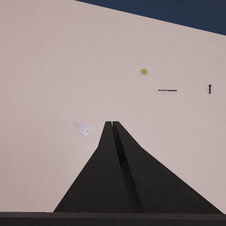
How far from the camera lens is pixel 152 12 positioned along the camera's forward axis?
1830 millimetres

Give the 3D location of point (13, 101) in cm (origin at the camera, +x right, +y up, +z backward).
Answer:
(-24.1, 2.7, -37.9)

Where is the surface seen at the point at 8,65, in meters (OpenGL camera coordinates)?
(-0.274, 0.124, -0.405)

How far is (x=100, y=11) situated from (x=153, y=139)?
0.427 m

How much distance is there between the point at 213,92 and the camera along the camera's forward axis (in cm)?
51.9

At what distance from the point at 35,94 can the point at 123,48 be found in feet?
0.936

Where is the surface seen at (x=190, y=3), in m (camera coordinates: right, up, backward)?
(0.869, 1.251, -2.000)

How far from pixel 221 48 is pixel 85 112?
49.8 cm

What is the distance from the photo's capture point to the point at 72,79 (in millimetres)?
432

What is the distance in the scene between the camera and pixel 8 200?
31.7 cm

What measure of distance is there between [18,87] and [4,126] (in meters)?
0.103

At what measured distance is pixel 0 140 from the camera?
0.347 m

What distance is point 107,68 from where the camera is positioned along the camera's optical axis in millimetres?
468

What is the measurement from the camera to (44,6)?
0.490m

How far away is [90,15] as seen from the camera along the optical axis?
1.699 ft

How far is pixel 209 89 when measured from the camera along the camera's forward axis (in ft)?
1.686
